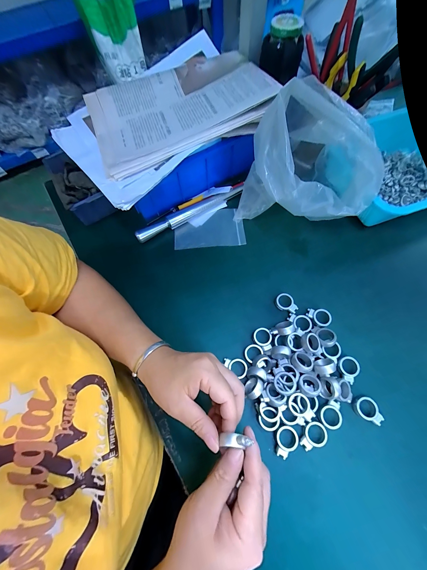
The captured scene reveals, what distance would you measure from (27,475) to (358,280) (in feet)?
1.403

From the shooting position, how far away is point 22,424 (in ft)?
0.498

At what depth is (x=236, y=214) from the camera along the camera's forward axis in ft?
1.290

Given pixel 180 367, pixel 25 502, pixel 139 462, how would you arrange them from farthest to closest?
pixel 139 462, pixel 180 367, pixel 25 502

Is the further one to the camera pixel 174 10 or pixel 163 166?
pixel 174 10

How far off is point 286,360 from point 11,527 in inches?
10.76

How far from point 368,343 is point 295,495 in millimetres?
210

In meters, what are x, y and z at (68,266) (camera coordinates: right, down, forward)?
(-0.175, -0.023, 0.262)

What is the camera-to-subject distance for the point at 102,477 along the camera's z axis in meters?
0.192

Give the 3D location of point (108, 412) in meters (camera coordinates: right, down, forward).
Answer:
(-0.103, 0.126, 0.213)

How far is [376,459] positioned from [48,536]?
1.073ft

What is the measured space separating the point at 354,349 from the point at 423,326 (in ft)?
0.366

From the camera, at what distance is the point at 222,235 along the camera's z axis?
38.3 centimetres

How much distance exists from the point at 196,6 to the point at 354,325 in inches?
66.68

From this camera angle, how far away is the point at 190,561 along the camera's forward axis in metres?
0.170

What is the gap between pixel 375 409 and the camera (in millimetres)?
269

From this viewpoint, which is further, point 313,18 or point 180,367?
point 313,18

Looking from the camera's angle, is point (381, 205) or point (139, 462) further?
point (381, 205)

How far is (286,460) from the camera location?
0.844 feet

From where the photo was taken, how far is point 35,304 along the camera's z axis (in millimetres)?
224

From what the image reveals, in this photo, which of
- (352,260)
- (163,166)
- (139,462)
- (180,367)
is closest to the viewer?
(180,367)

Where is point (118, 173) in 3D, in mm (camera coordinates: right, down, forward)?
(-142, -165, 321)

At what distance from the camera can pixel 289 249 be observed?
1.193 ft
